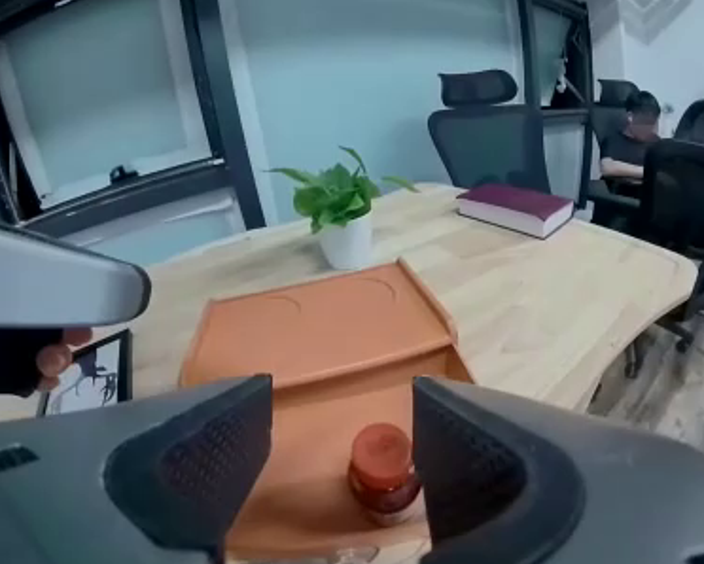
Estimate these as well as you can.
| the bottle near column 381, row 474 camera range (millimetres) | 125 |
| measured depth of the potted plant near column 339, row 211 (millimetres) | 429 |
| the box near column 294, row 426 distance from lens (millimetres) | 255 |
| the book near column 515, row 209 z distance from camera (millimetres) | 522 |
| line length the bottle near column 381, row 474 to the box near column 294, row 426 (millimetres) | 153 |
